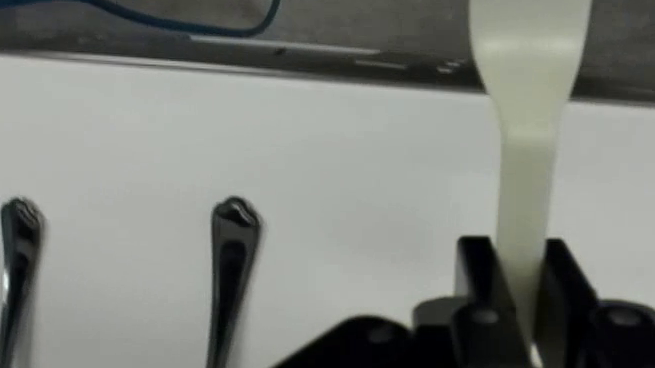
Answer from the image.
Prompt: Based on this photo, what's the distance between the spot at (446, 208) and the spot at (632, 241) in cm? Digits only.
Response: 7.3

Prompt: What's the camera depth reading for the metal fork at (226, 290) in cm? Digits only.
Response: 33.8

Prompt: How far does the camera sit from the spot at (101, 65) in cm? Digits only.
Response: 35.2

